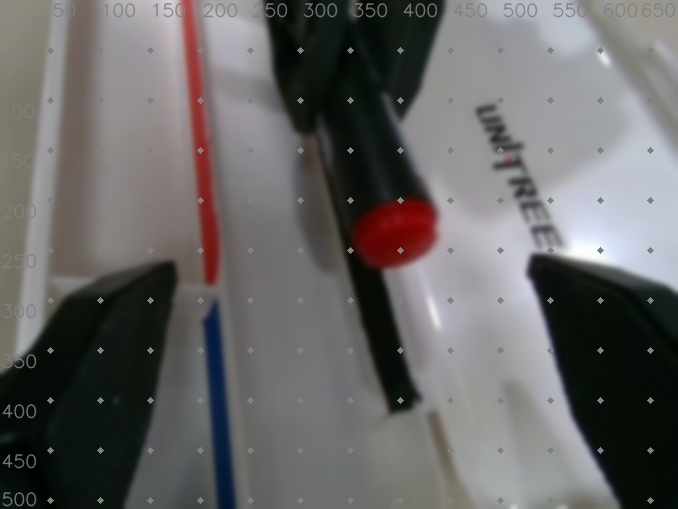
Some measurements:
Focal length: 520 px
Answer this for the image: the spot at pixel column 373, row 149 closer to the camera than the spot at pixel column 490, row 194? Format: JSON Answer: {"answer": true}
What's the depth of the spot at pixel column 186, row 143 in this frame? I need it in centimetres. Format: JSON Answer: {"answer_cm": 15.3}
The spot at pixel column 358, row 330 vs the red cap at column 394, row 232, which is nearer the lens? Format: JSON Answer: {"answer": "red cap at column 394, row 232"}
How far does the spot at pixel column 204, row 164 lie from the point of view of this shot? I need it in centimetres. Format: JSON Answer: {"answer_cm": 14.5}
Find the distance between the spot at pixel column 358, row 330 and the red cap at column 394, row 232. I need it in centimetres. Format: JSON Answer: {"answer_cm": 5.4}
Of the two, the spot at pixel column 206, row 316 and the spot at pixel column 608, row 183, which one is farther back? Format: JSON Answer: {"answer": "spot at pixel column 608, row 183"}
